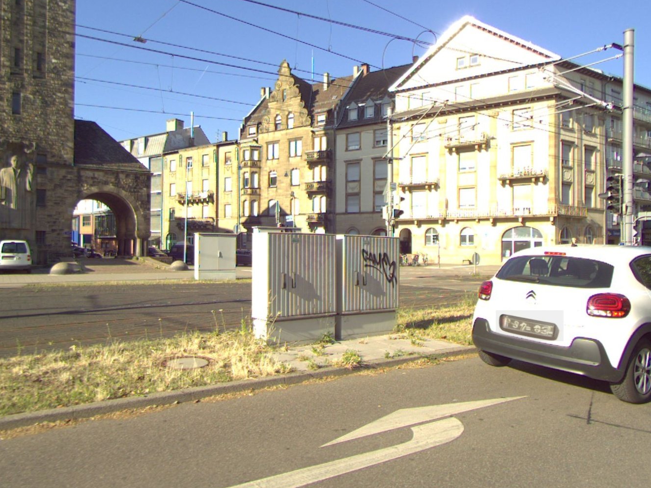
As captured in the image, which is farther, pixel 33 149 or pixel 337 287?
pixel 33 149

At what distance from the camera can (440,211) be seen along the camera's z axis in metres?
50.9

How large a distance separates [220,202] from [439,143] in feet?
101

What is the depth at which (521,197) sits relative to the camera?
4800 centimetres

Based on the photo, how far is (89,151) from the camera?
110ft

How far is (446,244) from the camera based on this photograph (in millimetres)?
51193

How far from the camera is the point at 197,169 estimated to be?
68422 mm

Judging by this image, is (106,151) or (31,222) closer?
(31,222)

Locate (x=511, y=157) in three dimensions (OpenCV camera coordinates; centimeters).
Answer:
(1791, -805, 4838)

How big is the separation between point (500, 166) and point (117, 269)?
120 ft

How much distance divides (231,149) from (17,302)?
57713 mm

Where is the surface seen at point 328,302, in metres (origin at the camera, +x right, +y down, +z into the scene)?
(0.03, 0.76, 6.65)

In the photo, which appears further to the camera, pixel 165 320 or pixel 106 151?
pixel 106 151

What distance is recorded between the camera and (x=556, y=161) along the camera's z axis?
4727 centimetres

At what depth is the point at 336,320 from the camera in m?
6.84

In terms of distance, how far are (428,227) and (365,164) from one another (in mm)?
10094

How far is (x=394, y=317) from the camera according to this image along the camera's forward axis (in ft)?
25.0

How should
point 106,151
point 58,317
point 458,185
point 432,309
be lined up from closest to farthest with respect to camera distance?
1. point 58,317
2. point 432,309
3. point 106,151
4. point 458,185

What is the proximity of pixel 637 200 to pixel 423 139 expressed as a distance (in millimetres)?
27807

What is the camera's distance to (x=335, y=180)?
190 feet

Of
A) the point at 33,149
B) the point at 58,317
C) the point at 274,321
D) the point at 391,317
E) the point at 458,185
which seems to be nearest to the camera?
the point at 274,321

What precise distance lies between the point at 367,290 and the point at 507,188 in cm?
4494

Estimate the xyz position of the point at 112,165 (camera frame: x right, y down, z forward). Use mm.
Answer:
(-15389, -5481, 33707)
